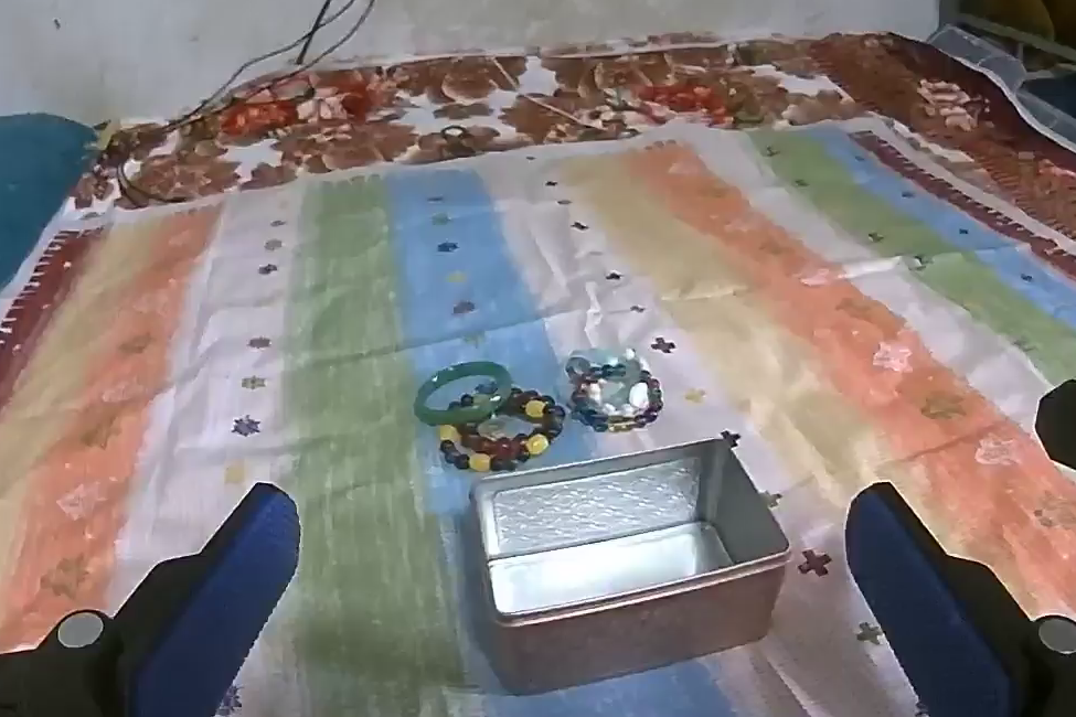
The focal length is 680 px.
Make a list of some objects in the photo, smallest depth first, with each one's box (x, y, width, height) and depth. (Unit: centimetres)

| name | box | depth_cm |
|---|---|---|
| silver metal box | [471, 439, 318, 254] | 36.0 |
| multicolored beaded bracelet | [437, 388, 129, 85] | 45.0 |
| green bangle | [414, 361, 98, 66] | 47.6 |
| multicolored beaded bracelet | [565, 349, 98, 83] | 49.3 |

